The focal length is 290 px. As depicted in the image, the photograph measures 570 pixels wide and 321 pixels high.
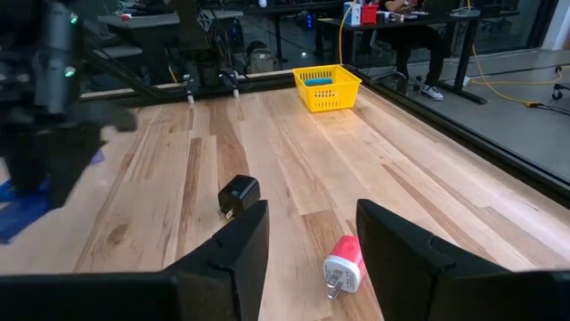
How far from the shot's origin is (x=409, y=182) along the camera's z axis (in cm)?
36.5

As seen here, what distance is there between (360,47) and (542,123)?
1970 mm

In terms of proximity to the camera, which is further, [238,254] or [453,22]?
[453,22]

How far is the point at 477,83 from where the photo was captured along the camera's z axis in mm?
3844

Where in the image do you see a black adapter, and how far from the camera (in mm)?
[237,195], 309 mm

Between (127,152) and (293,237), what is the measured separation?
358 mm

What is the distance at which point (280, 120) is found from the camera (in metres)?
0.577

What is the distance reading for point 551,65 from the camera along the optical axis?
4.143 m

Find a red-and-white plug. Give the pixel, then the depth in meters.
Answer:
[343, 265], 0.220 meters

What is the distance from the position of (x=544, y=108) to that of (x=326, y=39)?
250.6 cm

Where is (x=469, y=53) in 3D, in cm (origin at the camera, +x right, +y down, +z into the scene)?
(219.5, -130.6, 346.6)

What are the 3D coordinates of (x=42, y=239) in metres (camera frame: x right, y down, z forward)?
(-0.274, 0.086, 0.316)

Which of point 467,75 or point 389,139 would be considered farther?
point 467,75

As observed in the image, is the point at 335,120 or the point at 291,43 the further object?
the point at 291,43

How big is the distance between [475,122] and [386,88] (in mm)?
2824

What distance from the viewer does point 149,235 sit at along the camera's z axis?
0.310 m

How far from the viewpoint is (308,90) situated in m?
0.572

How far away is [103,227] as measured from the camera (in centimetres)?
32.6

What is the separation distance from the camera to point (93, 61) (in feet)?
2.227
